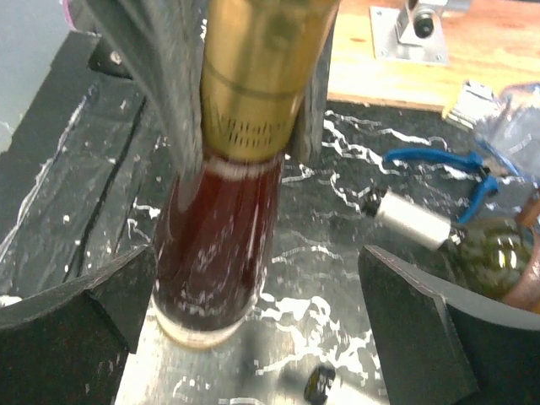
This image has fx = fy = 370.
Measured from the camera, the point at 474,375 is 7.2 cm away.
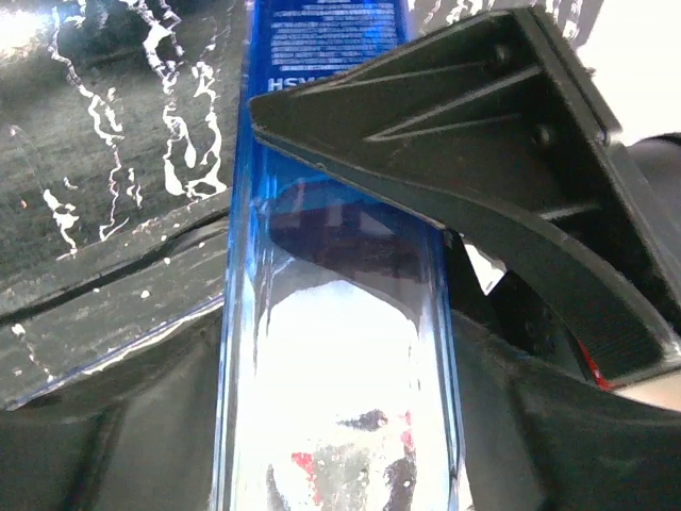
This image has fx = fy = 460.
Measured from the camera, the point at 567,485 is 6.1 cm away.
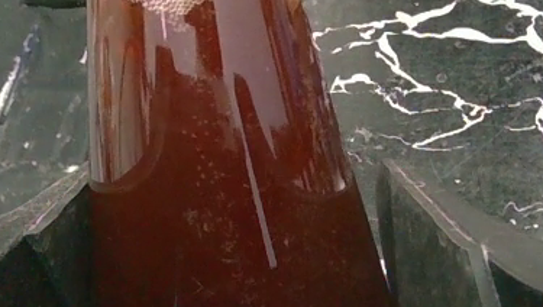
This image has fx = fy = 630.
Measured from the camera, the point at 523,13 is 32.5 cm away.
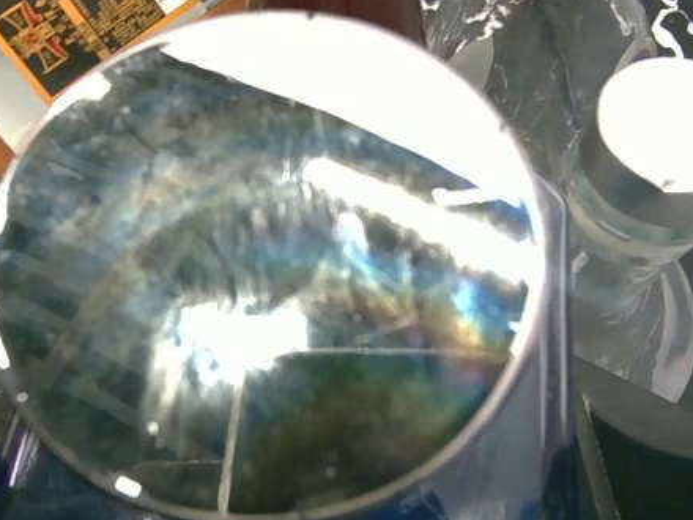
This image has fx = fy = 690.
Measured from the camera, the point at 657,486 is 6.6 cm away.
